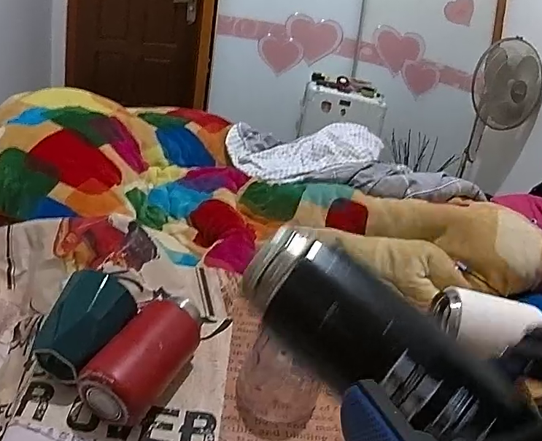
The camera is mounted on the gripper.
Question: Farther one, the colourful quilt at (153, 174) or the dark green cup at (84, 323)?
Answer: The colourful quilt is further.

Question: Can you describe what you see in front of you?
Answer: Several bottles and flasks, one of them black and blurred in the foreground, are on or above a surface with a printed cover, with bright bedding, a door and a standing fan behind them.

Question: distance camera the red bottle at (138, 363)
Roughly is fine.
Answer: Depth: 0.32m.

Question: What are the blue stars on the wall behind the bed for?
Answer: The shapes on the wall are pink hearts, not blue stars, and they look like decoration.

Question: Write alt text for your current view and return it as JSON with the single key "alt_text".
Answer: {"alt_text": "Assorted bottles and flasks in a bedroom, with colourful bedding and a wall decorated with hearts in the background"}

